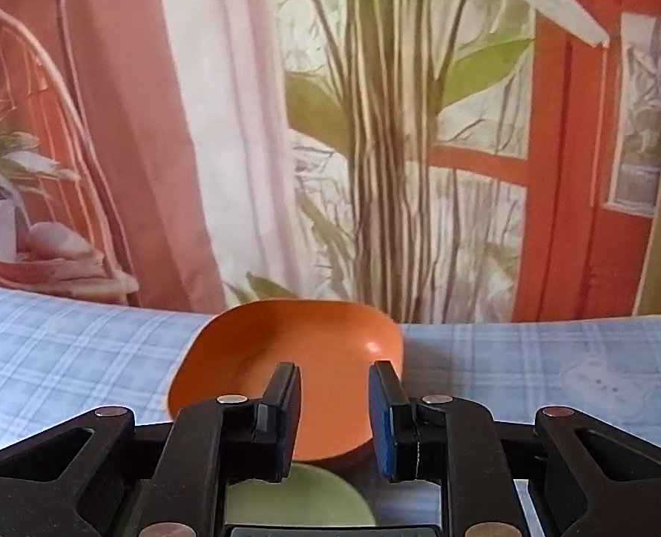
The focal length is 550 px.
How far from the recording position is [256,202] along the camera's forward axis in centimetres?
49.2

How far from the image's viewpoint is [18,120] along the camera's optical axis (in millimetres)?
504

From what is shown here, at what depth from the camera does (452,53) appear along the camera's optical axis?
0.366 m

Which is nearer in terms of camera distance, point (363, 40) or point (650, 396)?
point (650, 396)

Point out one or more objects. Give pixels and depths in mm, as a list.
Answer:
- pale green round plate (301,498): 284 mm

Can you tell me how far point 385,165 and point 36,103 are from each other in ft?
1.160

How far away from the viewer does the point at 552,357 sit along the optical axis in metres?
0.381

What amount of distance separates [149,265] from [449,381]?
0.358 metres

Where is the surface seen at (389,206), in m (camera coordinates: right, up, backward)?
(0.049, 0.051, -0.456)

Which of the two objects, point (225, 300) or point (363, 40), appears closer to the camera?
point (363, 40)

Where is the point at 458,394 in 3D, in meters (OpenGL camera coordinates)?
(0.086, -0.086, -0.361)

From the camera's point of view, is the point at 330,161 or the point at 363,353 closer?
the point at 363,353

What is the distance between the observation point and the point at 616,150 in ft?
1.196

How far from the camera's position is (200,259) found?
0.554m

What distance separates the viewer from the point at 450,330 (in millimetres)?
428

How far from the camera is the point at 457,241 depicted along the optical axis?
44.9 centimetres

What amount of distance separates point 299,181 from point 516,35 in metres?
0.215

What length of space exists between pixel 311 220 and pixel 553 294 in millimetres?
218
